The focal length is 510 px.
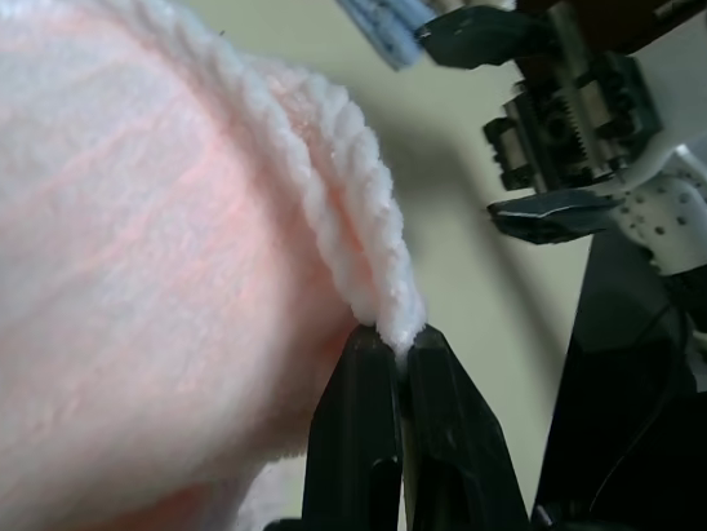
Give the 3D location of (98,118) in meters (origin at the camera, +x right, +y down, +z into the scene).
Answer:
(-0.065, -0.037, 0.128)

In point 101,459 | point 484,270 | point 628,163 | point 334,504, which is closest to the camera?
point 334,504

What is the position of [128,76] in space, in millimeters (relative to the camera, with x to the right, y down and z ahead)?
(-60, -50, 133)

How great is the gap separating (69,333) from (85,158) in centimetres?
4.3

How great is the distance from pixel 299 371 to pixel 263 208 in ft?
0.15

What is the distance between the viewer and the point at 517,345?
0.36 m

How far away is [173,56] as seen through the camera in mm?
135

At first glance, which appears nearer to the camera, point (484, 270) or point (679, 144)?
point (679, 144)

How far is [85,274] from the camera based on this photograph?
0.12 meters

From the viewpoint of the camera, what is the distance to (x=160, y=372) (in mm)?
125

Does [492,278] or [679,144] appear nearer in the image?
[679,144]

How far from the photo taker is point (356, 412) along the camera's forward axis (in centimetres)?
8.4

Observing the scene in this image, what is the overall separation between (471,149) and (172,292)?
1.139 ft

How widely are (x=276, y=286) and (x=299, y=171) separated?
3.2 cm

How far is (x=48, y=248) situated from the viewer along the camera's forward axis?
0.382ft

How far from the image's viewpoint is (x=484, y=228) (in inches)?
15.34

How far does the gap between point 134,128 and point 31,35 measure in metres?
0.03

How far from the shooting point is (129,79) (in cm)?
13.4

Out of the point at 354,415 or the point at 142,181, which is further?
the point at 142,181

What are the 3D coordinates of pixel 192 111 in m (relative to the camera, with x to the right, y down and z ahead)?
(-0.044, -0.042, 0.138)

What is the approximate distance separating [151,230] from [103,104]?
35 mm

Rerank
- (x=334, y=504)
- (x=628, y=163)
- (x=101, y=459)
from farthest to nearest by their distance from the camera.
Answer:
(x=628, y=163) > (x=101, y=459) > (x=334, y=504)

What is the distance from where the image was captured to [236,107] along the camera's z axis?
135mm
